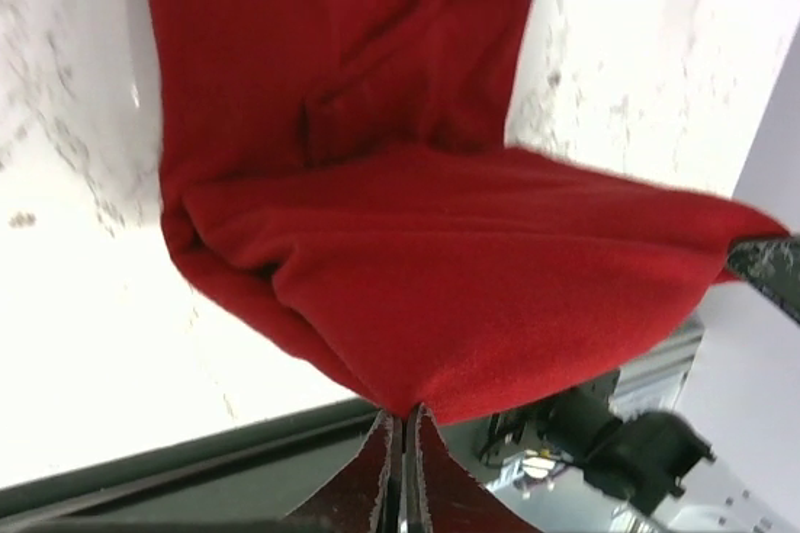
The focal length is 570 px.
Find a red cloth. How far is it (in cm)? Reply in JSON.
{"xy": [465, 275], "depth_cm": 19.5}
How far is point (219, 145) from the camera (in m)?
0.26
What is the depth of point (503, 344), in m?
0.18
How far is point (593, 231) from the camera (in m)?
0.23
